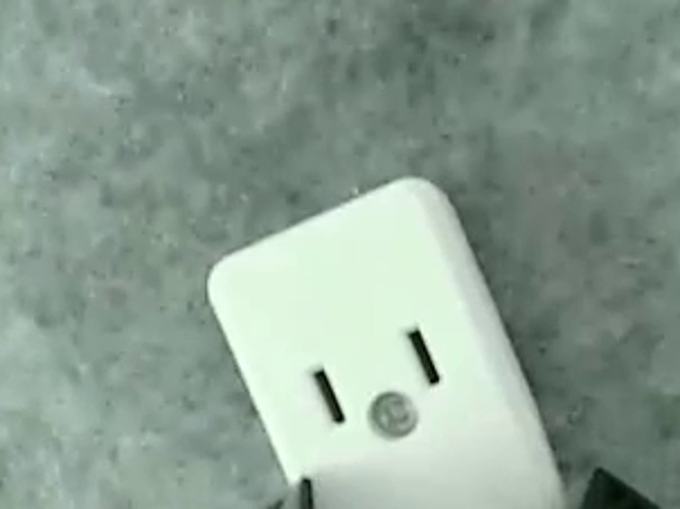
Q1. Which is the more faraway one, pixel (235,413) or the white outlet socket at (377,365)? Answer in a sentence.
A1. From the camera's viewpoint, the farther of pixel (235,413) and the white outlet socket at (377,365) is pixel (235,413).

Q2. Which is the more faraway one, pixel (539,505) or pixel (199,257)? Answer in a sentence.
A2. From the camera's viewpoint, the farther of pixel (539,505) and pixel (199,257) is pixel (199,257).

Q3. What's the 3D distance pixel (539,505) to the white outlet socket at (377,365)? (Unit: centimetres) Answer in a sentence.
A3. The distance from pixel (539,505) to the white outlet socket at (377,365) is 2.5 centimeters.

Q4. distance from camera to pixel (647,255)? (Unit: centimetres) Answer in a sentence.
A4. The photo places pixel (647,255) at a depth of 13.0 centimeters.

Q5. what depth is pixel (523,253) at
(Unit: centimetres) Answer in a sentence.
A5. The camera sees pixel (523,253) at a depth of 13.3 centimeters.

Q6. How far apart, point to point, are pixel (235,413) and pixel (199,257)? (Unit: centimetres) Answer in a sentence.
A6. The 3D distance between pixel (235,413) and pixel (199,257) comes to 2.2 centimeters.

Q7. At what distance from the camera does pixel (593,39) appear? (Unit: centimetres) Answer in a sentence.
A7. Pixel (593,39) lies at roughly 13.1 centimeters from the camera.

